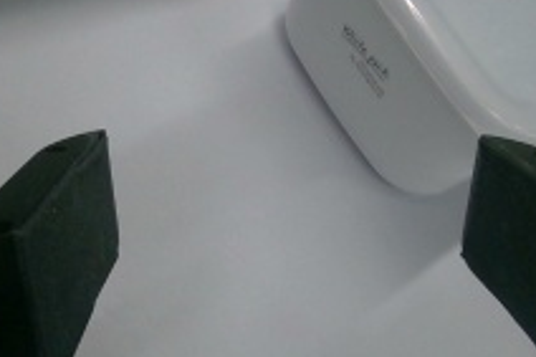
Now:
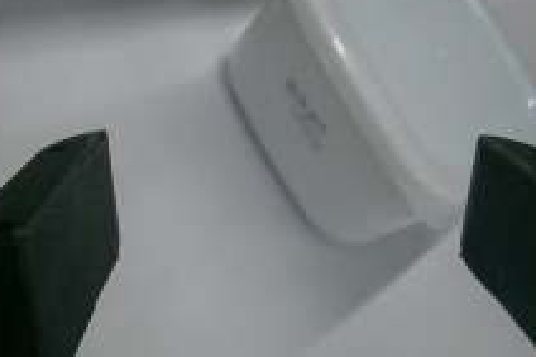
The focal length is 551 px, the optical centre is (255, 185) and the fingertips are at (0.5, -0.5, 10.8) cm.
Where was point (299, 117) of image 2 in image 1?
[359, 64]
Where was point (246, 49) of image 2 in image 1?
[300, 2]
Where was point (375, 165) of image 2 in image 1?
[443, 107]
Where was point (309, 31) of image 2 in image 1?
out of view
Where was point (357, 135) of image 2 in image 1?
[422, 76]
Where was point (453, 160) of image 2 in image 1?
[530, 96]
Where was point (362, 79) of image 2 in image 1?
[425, 18]
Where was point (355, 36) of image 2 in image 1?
out of view
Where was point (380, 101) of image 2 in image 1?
[444, 37]
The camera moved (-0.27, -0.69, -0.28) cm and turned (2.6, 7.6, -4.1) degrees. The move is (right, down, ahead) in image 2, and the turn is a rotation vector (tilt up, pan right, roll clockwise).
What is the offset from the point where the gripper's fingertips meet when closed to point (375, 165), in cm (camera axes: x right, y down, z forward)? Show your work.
In image 1: (443, 107)
Lens distortion: small
Without the rotation = (443, 107) rotated by (-2.6, -7.6, 4.1) degrees = (368, 145)
Shift in y = 145 - 165 = -20 px
Pixels from centre = 145 - 185 = -40 px
Depth = (focal length * move down - pixels from centre * move ahead) / shift = (551 * (-0.69) - (-40) * (-0.28)) / (-20) = (-380.19 - 11.2) / (-20) = -391.39 / (-20) = 19.6 cm
Right of the camera = (x - centre x) * depth / focal length = (375 - 255) * 19.6 / 551 = 4.3 cm
Down from the camera = (y - centre y) * depth / focal length = (165 - 185) * 19.6 / 551 = -0.7 cm
Offset = (right, down, depth) - fingertips = (4.3, -0.7, 19.6) - (0.5, -0.5, 10.8) = (3.8, -0.2, 8.8) cm
Would the fingertips close on that exact spot? no
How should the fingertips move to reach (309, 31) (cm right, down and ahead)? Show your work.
In image 1: out of view, so can't triangulate
Depth ~ 19.0 cm
Right of the camera = (x - centre x) * depth / focal length = (309 - 255) * 19.0 / 551 = 1.9 cm
Down from the camera = (y - centre y) * depth / focal length = (31 - 185) * 19.0 / 551 = -5.3 cm
Offset = (right, down, depth) - fingertips = (1.9, -5.3, 19.0) - (0.5, -0.5, 10.8) = (1.4, -4.8, 8.2) cm
Would the fingertips close on that exact spot? no
